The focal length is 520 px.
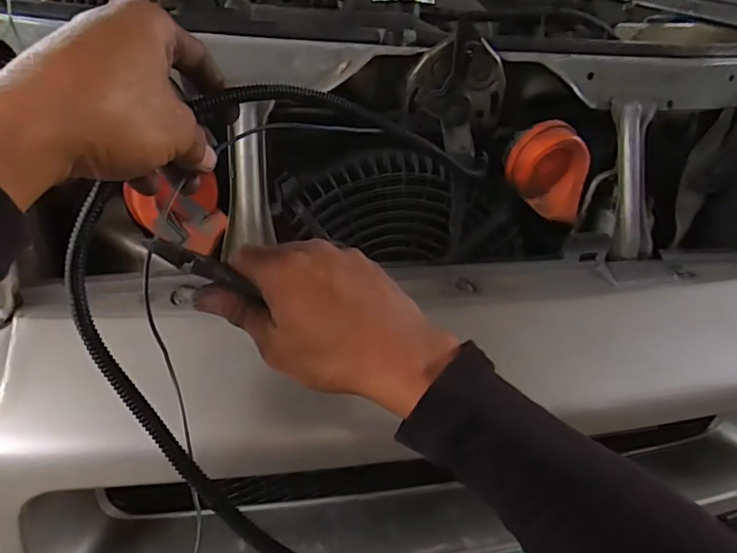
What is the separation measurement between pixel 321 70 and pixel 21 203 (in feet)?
1.006

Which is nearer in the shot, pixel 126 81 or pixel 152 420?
pixel 126 81

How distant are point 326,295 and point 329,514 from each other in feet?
0.993

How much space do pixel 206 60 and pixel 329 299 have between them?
0.156m

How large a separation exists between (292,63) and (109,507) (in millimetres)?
419

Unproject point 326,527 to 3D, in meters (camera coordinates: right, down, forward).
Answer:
(-0.039, 0.232, 0.475)

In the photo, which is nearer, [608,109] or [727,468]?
[608,109]

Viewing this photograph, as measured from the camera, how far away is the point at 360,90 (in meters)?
0.487

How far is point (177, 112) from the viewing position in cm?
24.1

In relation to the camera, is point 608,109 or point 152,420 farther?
point 608,109

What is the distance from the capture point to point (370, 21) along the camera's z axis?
0.511 metres

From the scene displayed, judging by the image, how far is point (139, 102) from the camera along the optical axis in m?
0.222

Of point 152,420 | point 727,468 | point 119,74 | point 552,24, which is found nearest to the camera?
point 119,74

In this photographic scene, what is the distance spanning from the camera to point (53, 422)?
0.360 meters

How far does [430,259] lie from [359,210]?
89 millimetres

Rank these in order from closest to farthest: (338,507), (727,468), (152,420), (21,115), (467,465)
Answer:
(21,115) < (467,465) < (152,420) < (338,507) < (727,468)

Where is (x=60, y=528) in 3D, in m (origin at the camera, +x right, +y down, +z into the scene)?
(-0.250, 0.205, 0.409)

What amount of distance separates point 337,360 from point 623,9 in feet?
3.769

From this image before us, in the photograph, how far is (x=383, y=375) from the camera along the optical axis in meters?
0.266

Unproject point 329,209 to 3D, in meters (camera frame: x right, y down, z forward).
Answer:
(-0.036, -0.062, 0.474)

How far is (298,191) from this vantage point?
471 mm

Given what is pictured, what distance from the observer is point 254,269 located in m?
0.290

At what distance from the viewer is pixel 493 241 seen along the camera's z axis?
0.535 m
